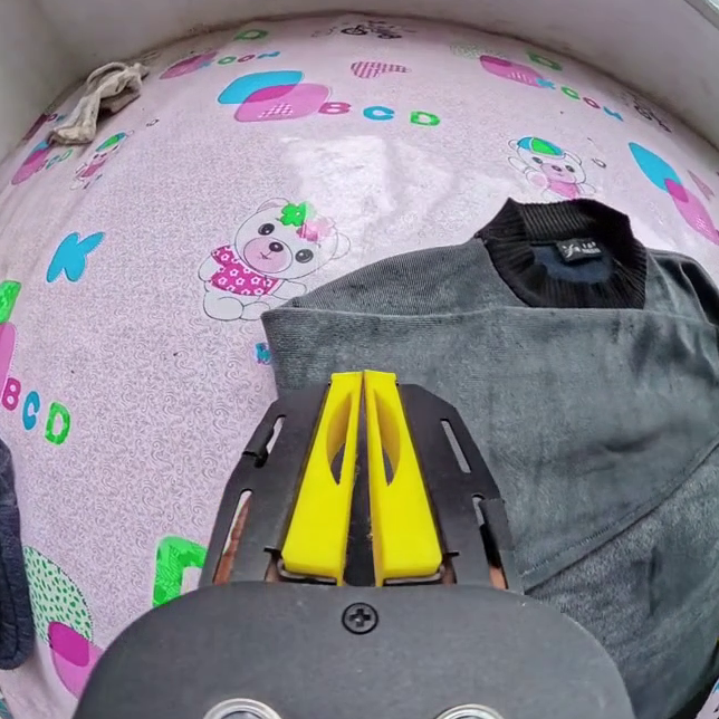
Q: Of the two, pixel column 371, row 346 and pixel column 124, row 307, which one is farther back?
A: Pixel column 124, row 307
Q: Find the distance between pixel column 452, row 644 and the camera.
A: 0.040m
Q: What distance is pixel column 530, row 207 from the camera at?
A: 0.320m
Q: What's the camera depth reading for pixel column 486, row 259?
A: 0.290m
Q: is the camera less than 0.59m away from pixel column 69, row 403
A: Yes
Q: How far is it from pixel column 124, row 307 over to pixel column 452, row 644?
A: 0.403m
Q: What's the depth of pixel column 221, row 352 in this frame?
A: 0.276m
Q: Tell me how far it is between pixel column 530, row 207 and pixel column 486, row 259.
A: 0.119m
